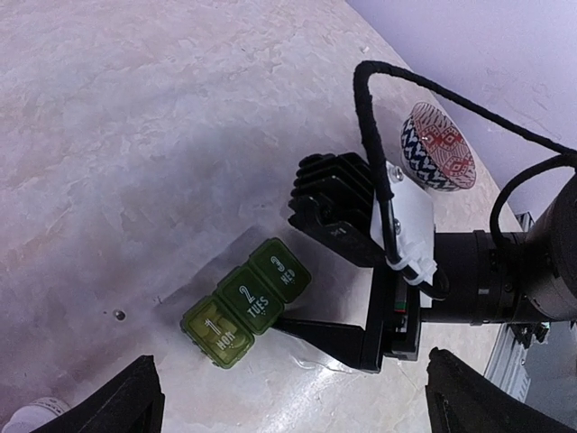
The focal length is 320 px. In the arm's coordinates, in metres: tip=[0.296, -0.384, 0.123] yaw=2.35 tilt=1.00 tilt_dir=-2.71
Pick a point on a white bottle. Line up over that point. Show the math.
White bottle: at (49, 405)
Spot straight below the gripper: (219, 368)
Gap right in the picture ≈ -0.104 m
Gap up in the picture ≈ -0.037 m
Picture right, in the arm's axes = (cos(yaw), sin(yaw)) = (cos(2.35), sin(2.35)) = (-0.703, 0.711)
Picture up, in the arm's axes = (-sin(yaw), cos(yaw)) = (-0.711, -0.703)
Move = gap right × picture right + gap up × picture up = -0.104 × (-0.703, 0.711) + (-0.037) × (-0.711, -0.703) = (0.099, -0.048) m
Goal = tip + move = (0.296, -0.384) + (0.099, -0.048) = (0.395, -0.432) m
Length of the move = √(0.099² + (-0.048)²) = 0.110 m
Lined up to begin with (within 0.02 m)? 0.110 ≥ 0.02, so no
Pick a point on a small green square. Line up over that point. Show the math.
Small green square: at (273, 262)
Spot straight below the gripper: (219, 368)
Gap right in the picture ≈ 0.032 m
Gap up in the picture ≈ 0.069 m
Picture right, in the arm's axes = (cos(yaw), sin(yaw)) = (cos(2.35), sin(2.35)) = (-0.703, 0.711)
Picture up, in the arm's axes = (-sin(yaw), cos(yaw)) = (-0.711, -0.703)
Move = gap right × picture right + gap up × picture up = 0.032 × (-0.703, 0.711) + 0.069 × (-0.711, -0.703) = (-0.072, -0.026) m
Goal = tip + move = (0.296, -0.384) + (-0.072, -0.026) = (0.224, -0.410) m
Length of the move = √((-0.072)² + (-0.026)²) = 0.077 m
Lined up to begin with (within 0.02 m)? 0.077 ≥ 0.02, so no
